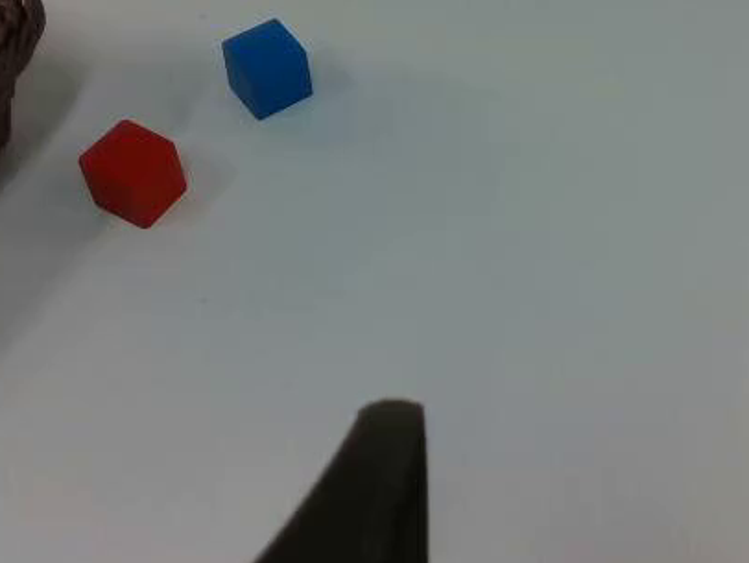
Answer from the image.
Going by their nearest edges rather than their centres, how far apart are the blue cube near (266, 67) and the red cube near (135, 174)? 0.046 metres
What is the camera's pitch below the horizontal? 55°
